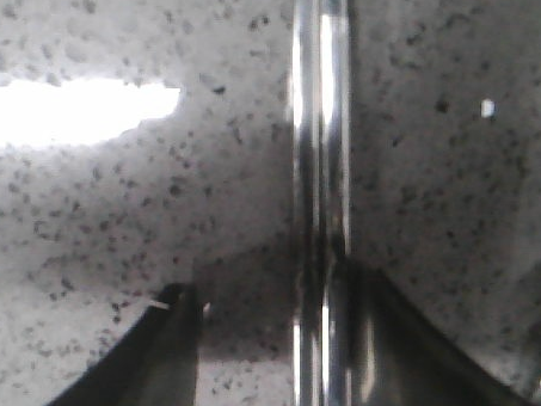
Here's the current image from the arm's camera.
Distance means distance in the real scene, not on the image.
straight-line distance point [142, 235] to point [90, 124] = 25 mm
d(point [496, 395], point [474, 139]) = 57 mm
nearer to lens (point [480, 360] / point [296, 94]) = point [296, 94]
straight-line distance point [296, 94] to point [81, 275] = 58 mm
